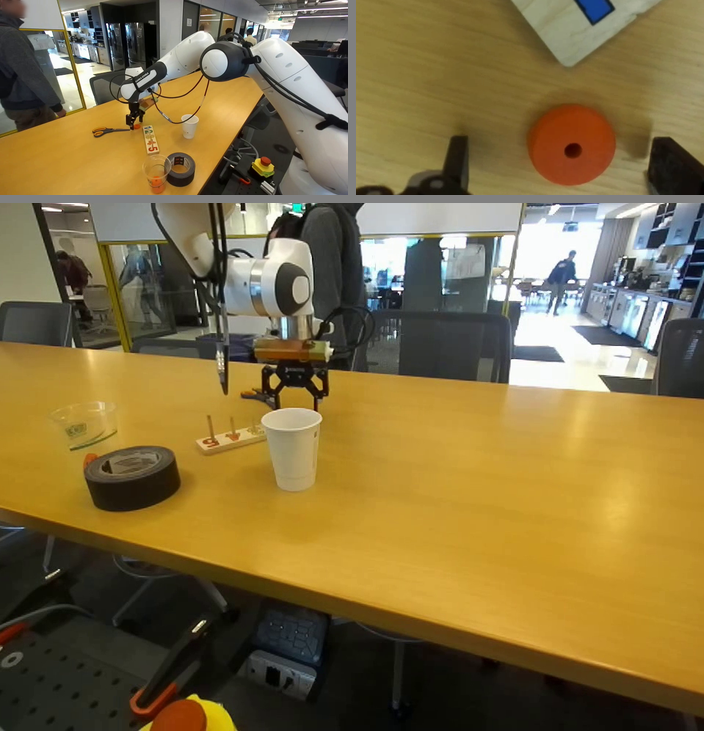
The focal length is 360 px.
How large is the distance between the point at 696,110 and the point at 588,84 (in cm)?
5.1

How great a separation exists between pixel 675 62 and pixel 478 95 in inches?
3.30

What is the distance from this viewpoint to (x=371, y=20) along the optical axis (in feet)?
0.453

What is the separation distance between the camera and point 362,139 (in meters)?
0.154

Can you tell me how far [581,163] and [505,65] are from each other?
53 millimetres

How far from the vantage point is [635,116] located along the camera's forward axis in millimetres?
166

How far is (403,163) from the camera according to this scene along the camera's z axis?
161 millimetres

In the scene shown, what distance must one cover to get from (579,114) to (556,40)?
1.35 inches

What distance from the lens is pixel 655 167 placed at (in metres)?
0.161

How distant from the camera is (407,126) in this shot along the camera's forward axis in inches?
6.09

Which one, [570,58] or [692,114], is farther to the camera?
[692,114]

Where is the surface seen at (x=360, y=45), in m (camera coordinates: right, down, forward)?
(-0.068, -0.021, 0.141)

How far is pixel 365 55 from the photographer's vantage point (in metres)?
0.142

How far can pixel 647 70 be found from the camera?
0.524 feet

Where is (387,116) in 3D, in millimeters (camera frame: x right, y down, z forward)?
(-62, 8, 152)

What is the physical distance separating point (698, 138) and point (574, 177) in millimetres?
60

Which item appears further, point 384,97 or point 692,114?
point 692,114

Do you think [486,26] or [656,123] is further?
[656,123]

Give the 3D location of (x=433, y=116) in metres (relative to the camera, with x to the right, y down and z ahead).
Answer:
(-0.042, 0.009, 0.155)

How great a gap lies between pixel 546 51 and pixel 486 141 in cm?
4.8

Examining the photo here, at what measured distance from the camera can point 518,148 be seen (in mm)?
165
